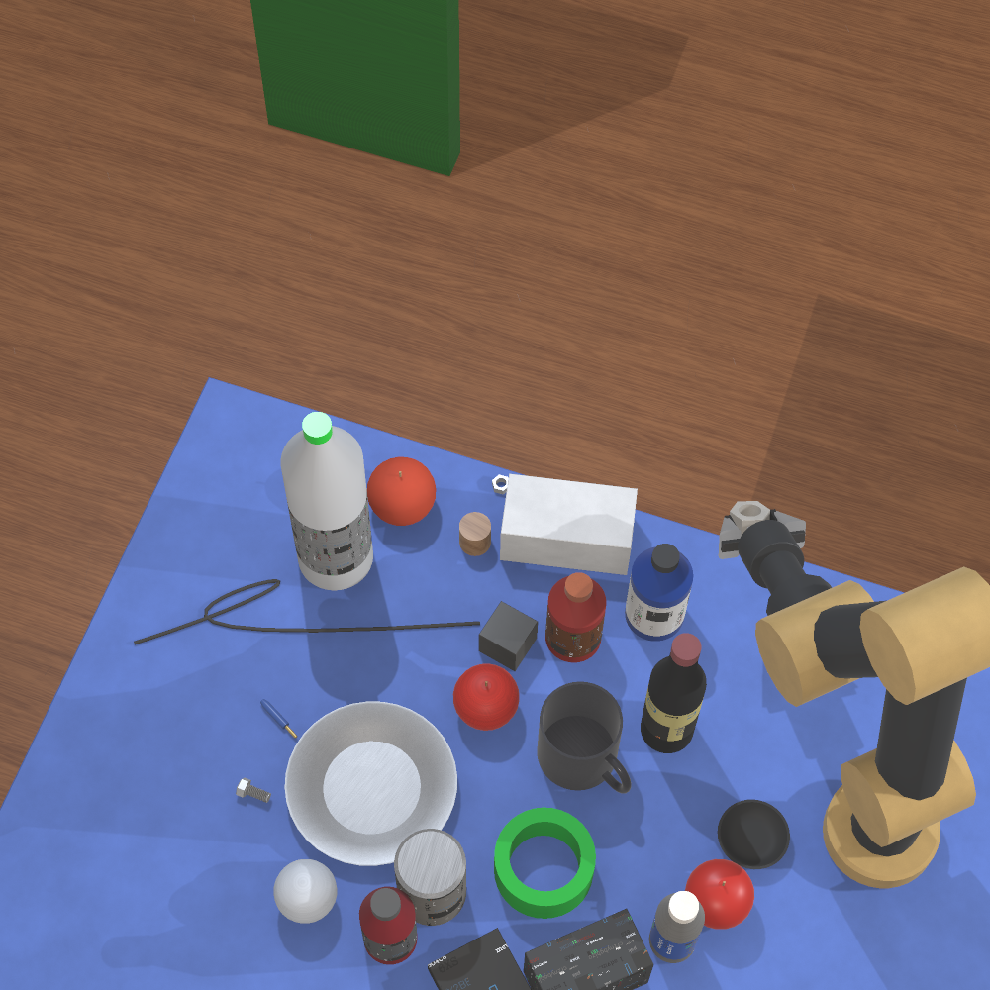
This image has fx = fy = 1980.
(1) What depth does the camera see the box located at (x=567, y=524) at? No need to be exact. Spell it out.
Solution: Two hundred twenty-five centimetres.
(2) Which one is more distant from the lens: point (x=524, y=193) or point (x=731, y=905)?
Solution: Point (x=524, y=193).
(3) what is distance of point (x=470, y=547) to the camera
No need to be exact. Spell it out.
Solution: Two hundred twenty-nine centimetres.
(4) what depth is the bottle located at (x=575, y=618) at
No need to be exact. Spell it out.
Solution: Two hundred sixteen centimetres.
(5) In this picture, how far from the camera is point (x=390, y=947)? No need to be exact. Spell it out.
Solution: Two hundred three centimetres.
(6) So which is further, point (x=491, y=656) or point (x=759, y=95)?
Solution: Point (x=759, y=95).
(7) What is the depth value of point (x=128, y=940)? No need to be exact. Spell it out.
Solution: Two hundred ten centimetres.
